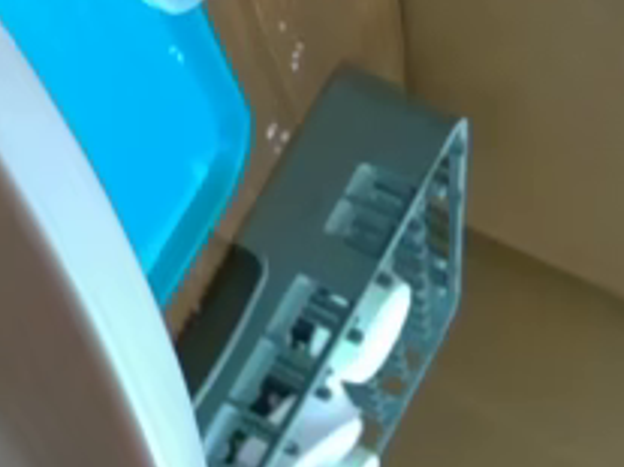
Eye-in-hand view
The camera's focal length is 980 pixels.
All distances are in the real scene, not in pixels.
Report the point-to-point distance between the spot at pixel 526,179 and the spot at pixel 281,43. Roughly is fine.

47 centimeters

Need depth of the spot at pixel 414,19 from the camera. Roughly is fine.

85 centimeters

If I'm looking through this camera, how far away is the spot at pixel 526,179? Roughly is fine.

104 centimeters

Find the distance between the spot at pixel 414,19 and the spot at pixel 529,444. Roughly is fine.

61 centimeters

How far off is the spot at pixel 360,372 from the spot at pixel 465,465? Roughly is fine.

43 centimeters

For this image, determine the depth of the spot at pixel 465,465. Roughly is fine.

123 centimeters

